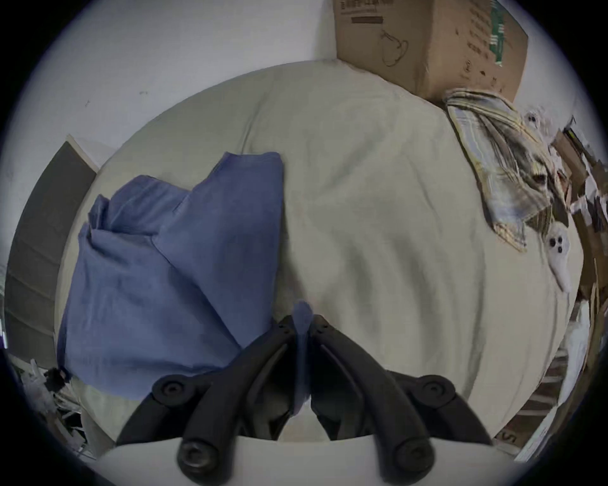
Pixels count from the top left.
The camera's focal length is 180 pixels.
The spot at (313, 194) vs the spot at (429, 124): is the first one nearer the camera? yes
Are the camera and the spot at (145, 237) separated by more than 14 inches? no
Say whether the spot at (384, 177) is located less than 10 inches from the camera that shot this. yes
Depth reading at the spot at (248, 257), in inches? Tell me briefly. 6 inches.
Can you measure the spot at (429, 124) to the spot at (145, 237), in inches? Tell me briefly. 18 inches
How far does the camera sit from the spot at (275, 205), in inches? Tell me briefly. Depth: 7 inches.
